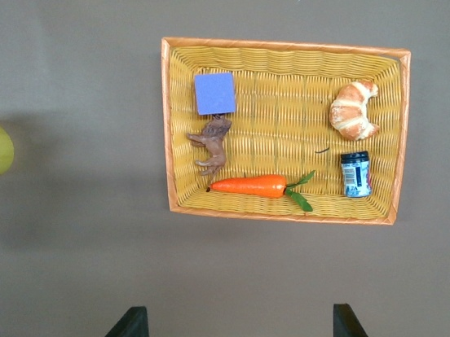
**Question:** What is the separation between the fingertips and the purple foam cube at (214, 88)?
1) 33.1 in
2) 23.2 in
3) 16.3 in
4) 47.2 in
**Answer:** 3) 16.3 in

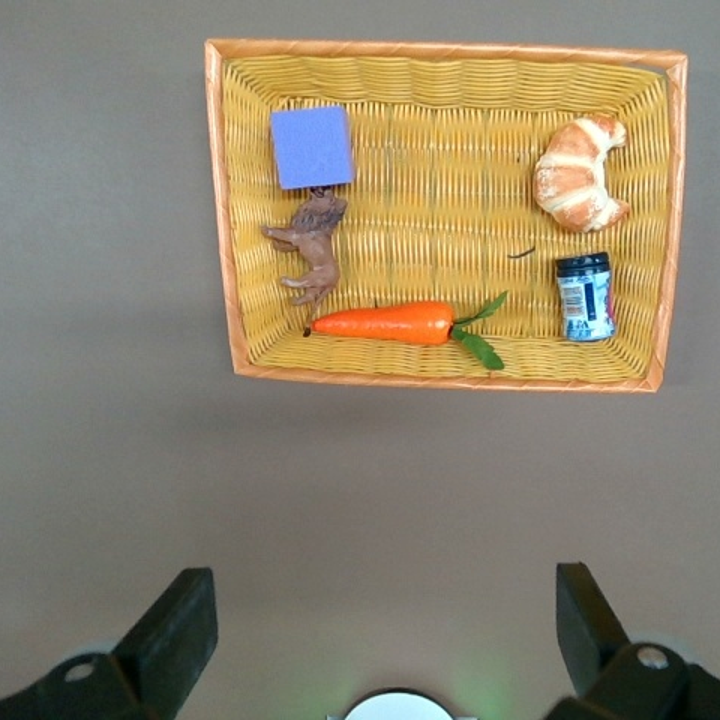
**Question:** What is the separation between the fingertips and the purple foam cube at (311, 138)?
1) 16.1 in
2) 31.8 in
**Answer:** 1) 16.1 in

